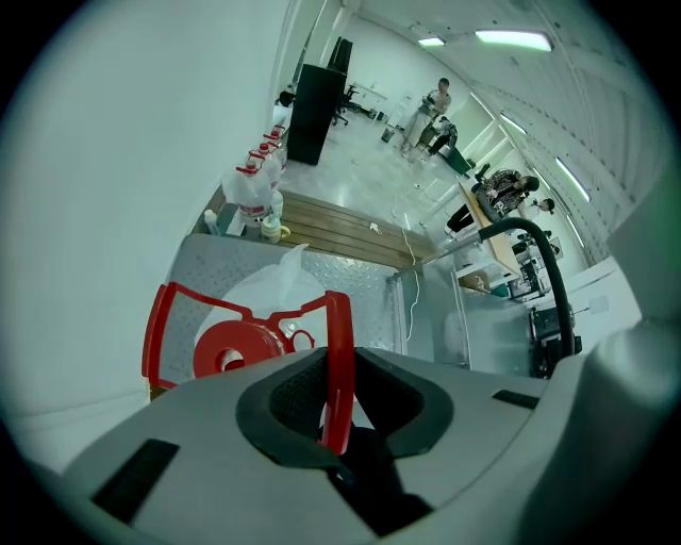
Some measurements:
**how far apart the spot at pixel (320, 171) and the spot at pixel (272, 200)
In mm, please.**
1130 mm

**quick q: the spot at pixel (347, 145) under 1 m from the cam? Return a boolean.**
false

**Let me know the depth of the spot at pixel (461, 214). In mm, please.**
2082 mm

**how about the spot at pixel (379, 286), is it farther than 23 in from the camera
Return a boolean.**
true

